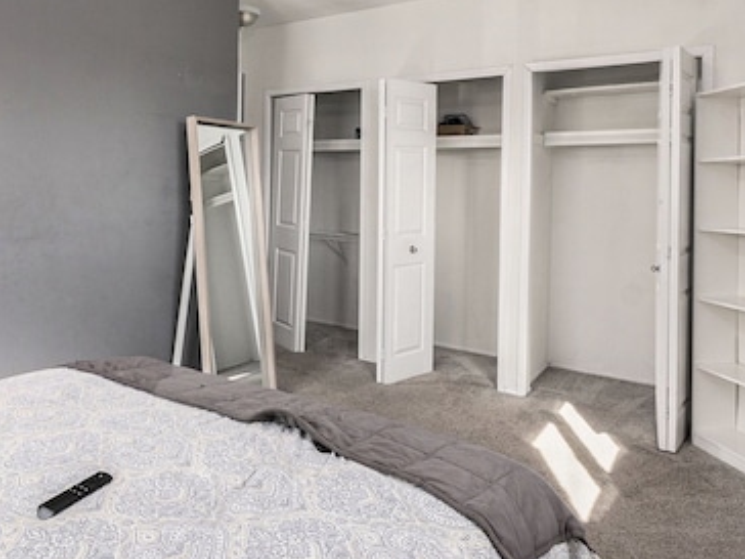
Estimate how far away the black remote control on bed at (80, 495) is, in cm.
127.5
